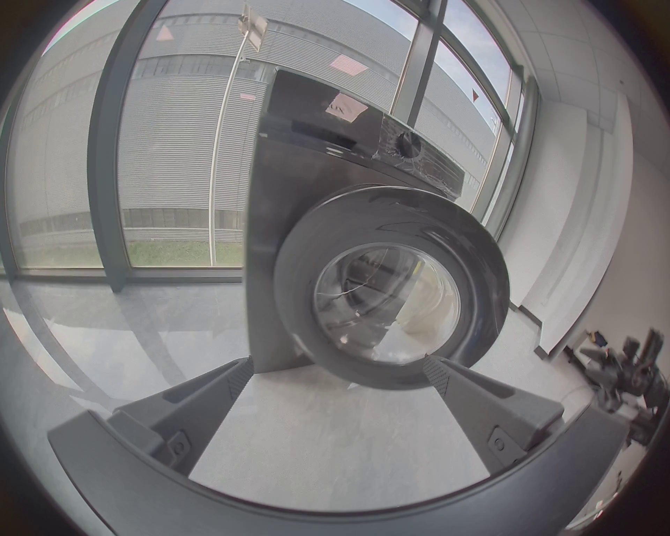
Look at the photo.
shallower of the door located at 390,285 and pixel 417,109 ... door located at 390,285
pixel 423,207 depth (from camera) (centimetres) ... 23.3
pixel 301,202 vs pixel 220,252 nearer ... pixel 301,202
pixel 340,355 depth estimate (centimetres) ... 42.2
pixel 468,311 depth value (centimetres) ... 28.5
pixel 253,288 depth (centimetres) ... 37.7
